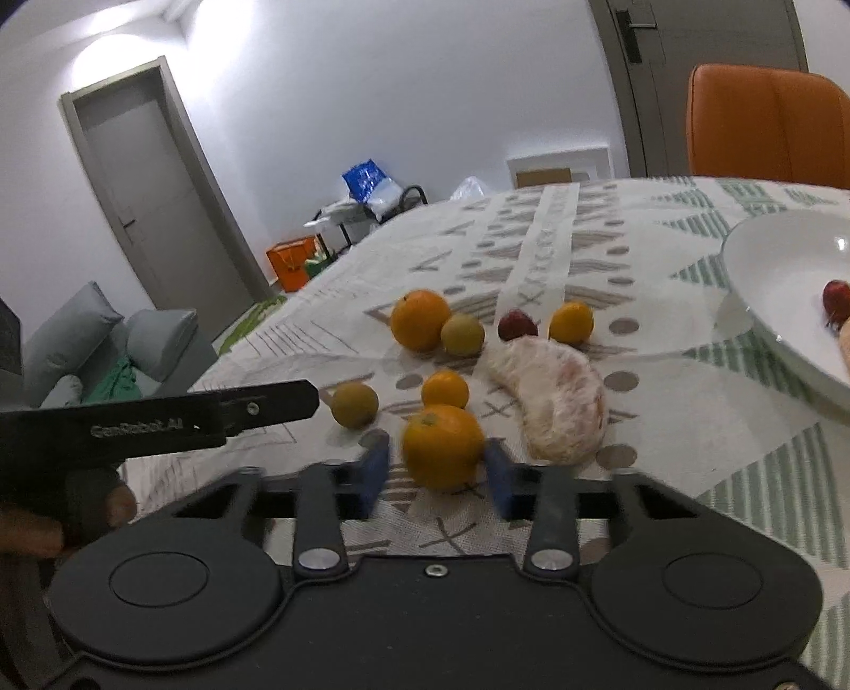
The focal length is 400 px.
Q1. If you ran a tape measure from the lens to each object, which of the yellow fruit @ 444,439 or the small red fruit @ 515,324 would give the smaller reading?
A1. the yellow fruit

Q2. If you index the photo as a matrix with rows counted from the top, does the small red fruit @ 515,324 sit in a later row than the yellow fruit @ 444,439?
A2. no

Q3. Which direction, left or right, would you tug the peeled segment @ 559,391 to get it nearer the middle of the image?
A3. left

